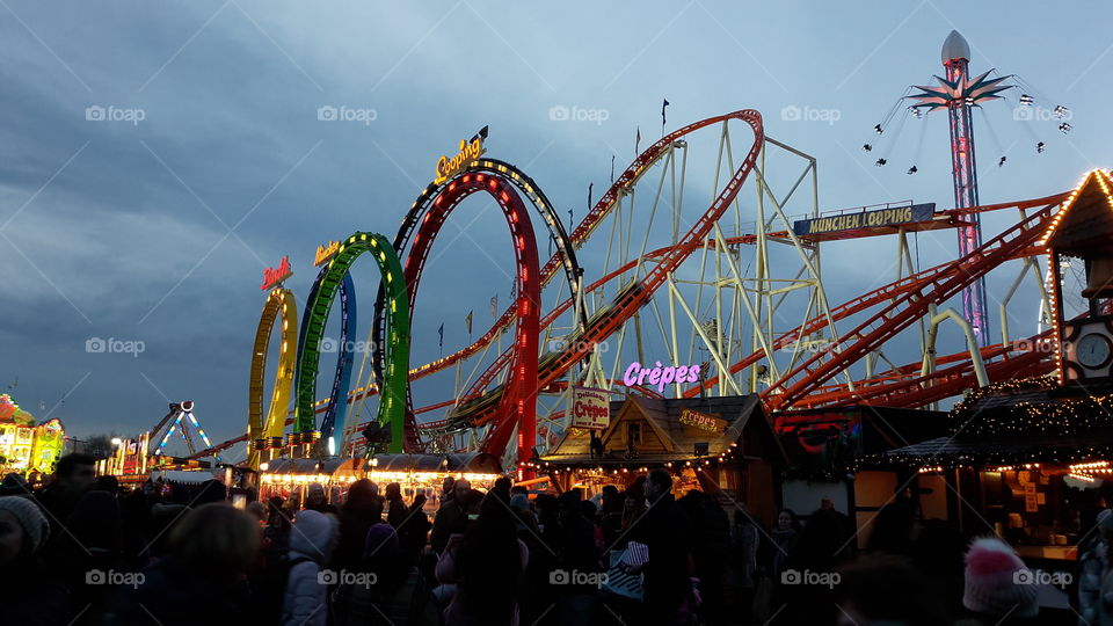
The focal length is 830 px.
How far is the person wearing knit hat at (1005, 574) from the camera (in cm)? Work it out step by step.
Edges: (996, 538), (996, 621)
True span ≈ 27.1 cm
Span in pixels = 621 - 538 = 83 px
Distance = focal length × true span / span in pixels = 830 × 27.1 / 83 = 271.0 cm
